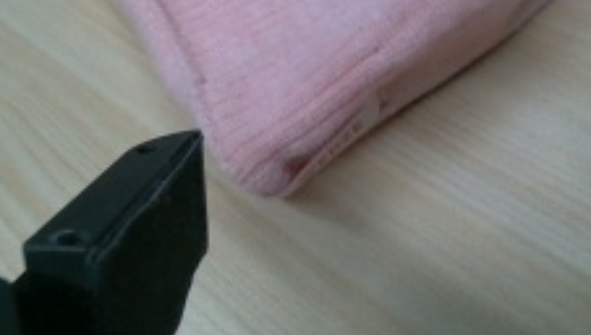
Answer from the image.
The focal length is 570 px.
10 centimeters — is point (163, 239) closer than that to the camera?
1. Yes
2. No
1

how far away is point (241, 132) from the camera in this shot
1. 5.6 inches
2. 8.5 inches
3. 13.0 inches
1

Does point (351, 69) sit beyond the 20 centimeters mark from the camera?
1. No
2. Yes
1

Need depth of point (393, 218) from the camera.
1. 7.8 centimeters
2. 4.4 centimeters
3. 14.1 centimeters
3

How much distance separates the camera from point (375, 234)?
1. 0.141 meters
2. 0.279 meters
1

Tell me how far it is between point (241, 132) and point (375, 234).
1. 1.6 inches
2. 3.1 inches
1

